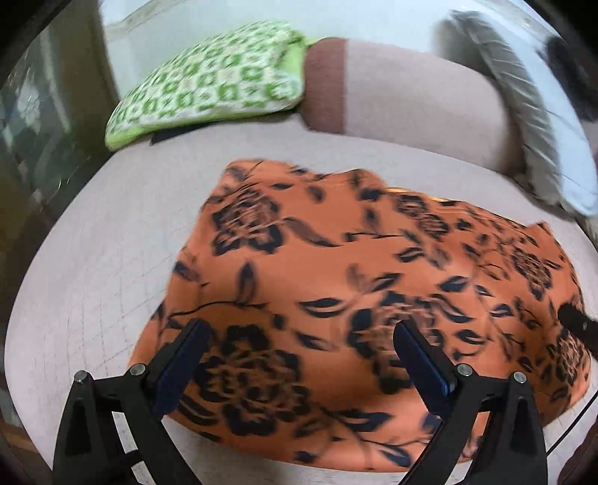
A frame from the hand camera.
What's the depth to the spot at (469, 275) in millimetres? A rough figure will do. 158 millimetres.
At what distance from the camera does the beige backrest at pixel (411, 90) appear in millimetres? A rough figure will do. 326 millimetres.
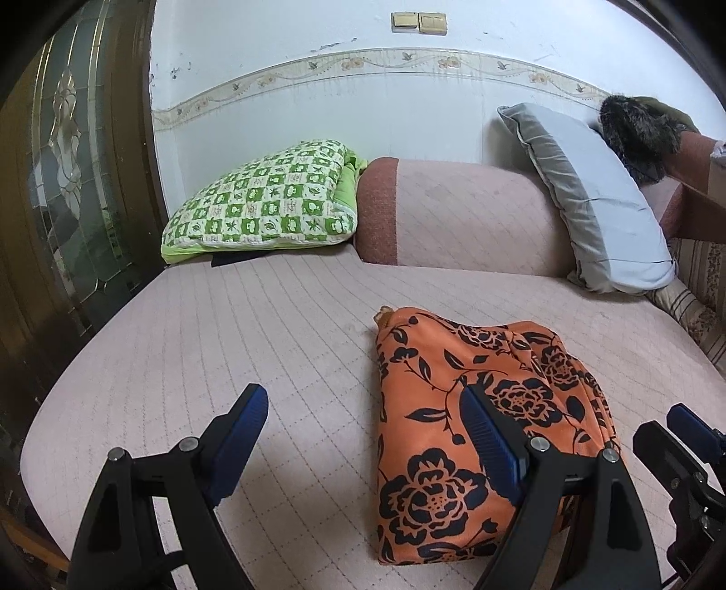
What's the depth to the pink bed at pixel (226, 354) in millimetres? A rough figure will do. 369 millimetres.
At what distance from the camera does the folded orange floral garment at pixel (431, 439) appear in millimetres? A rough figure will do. 197 millimetres.
